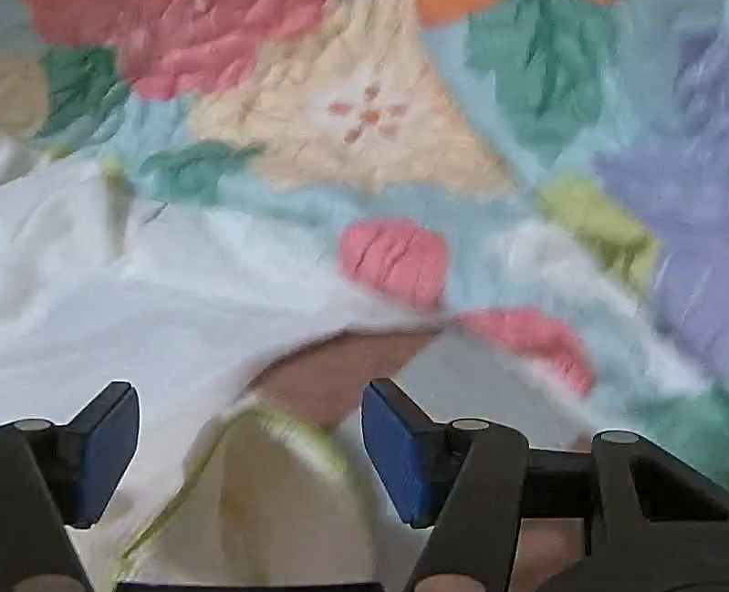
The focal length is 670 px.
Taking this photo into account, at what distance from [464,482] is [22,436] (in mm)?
62

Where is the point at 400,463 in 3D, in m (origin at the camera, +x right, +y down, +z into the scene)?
(0.006, 0.027, 0.109)

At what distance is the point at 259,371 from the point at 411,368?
0.052m

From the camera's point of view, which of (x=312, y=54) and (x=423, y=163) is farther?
(x=312, y=54)

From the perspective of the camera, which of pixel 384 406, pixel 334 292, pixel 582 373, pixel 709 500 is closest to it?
pixel 709 500

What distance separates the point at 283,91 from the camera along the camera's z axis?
310mm

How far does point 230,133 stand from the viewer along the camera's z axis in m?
0.297

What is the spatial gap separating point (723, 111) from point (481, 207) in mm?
98

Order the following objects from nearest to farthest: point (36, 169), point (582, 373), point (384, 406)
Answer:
point (384, 406) < point (582, 373) < point (36, 169)

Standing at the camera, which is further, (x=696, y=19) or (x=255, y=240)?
(x=255, y=240)

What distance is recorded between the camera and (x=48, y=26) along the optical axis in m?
0.273

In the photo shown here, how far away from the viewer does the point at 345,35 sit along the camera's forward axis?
12.37 inches

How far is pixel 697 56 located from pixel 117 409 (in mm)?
219

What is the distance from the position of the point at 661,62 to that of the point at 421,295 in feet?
0.409

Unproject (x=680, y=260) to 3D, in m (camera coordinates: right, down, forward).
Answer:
(0.106, -0.010, 0.210)

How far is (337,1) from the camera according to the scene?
0.318 metres

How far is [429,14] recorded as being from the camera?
0.288 metres

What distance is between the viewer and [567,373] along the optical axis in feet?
0.685

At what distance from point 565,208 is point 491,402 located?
7.4 cm

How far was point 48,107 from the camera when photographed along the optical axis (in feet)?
0.965

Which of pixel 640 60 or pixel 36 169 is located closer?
pixel 640 60

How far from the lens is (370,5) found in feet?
1.009

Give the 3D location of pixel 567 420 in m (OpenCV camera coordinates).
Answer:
(0.065, 0.039, 0.205)
